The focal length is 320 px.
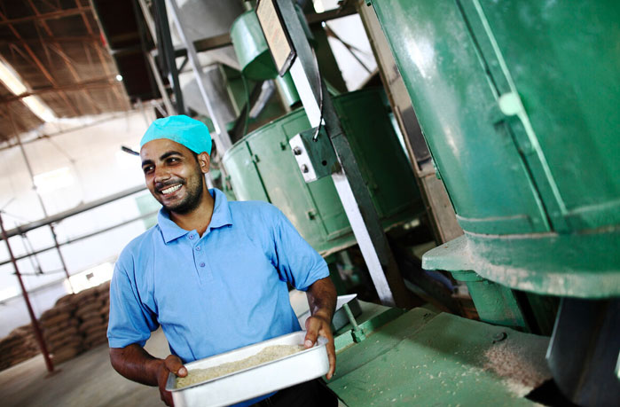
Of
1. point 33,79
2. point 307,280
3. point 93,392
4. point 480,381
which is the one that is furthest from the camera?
point 33,79

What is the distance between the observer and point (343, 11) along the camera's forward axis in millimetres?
3432

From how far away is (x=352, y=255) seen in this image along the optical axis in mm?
4695

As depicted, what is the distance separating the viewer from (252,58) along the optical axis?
3.10m

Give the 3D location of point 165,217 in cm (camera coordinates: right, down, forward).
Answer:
(-70, 7, 157)

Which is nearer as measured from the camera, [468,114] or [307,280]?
[468,114]

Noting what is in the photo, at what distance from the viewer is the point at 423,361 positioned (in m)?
1.32

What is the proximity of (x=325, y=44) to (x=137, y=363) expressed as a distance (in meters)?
4.17

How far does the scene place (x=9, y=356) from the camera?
32.9 feet

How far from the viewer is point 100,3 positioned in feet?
17.1

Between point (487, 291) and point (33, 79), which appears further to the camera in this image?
point (33, 79)

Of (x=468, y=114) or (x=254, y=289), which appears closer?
(x=468, y=114)

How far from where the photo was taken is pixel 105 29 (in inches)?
217

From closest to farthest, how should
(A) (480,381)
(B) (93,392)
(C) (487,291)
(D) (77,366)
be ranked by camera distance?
1. (A) (480,381)
2. (C) (487,291)
3. (B) (93,392)
4. (D) (77,366)

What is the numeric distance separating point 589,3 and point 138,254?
68.5 inches

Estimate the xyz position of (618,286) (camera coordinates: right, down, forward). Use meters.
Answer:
(0.68, 0.18, 0.71)

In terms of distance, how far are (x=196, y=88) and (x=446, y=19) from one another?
570 cm

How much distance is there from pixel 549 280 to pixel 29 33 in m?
14.7

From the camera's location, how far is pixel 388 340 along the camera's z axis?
1.64 meters

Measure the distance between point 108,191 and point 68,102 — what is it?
441 cm

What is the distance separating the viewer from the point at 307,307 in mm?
3023

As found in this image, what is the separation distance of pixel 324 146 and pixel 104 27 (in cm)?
567

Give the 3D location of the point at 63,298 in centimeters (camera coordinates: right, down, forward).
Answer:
(-679, 261, 894)
